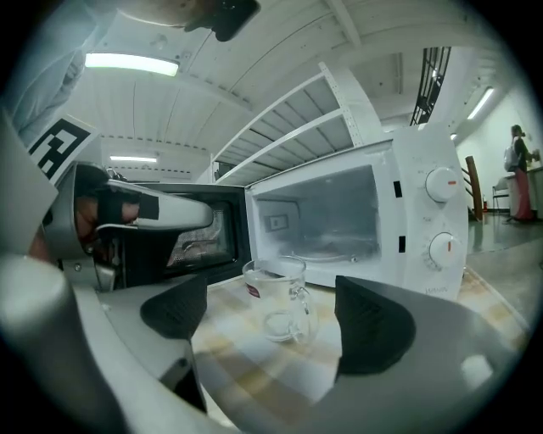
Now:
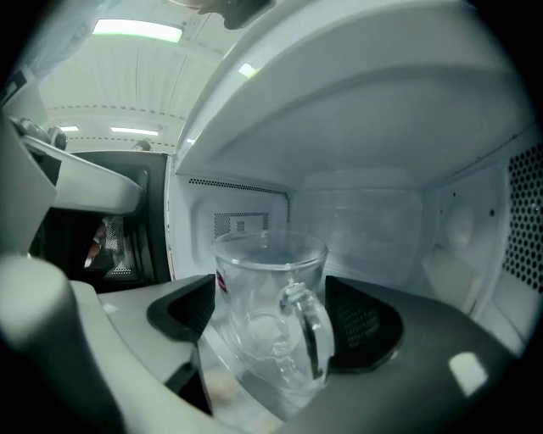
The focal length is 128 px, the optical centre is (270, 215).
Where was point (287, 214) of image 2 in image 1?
[298, 214]
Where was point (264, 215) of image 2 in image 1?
[285, 216]
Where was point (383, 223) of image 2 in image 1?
[353, 209]
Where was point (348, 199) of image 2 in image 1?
[332, 200]
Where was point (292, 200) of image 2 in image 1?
[300, 205]
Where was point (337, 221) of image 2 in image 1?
[328, 213]
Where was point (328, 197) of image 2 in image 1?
[321, 200]
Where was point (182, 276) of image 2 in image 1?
[257, 248]
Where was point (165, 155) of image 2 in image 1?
[243, 187]
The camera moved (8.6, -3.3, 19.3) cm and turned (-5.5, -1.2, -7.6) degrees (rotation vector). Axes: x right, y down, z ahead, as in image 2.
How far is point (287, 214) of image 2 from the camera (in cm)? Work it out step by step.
Match in image 1: (298, 214)
Lens distortion: small
Without the rotation = (298, 214) rotated by (5.5, 1.2, 7.6) degrees = (302, 206)
Disparity in x = 302 - 287 = 15 px
Pixels from centre = 302 - 270 = 32 px
Depth = (focal length * move right - pixels from centre * move ahead) / disparity = (128 * 8.6 - 32 * 19.3) / 15 = (1100.8 - 617.6) / 15 = 483.2 / 15 = 32.2 cm
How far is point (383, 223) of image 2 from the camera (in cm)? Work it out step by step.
Match in image 1: (353, 209)
Lens distortion: too large to triangulate
Depth by eye ≈ 18.8 cm
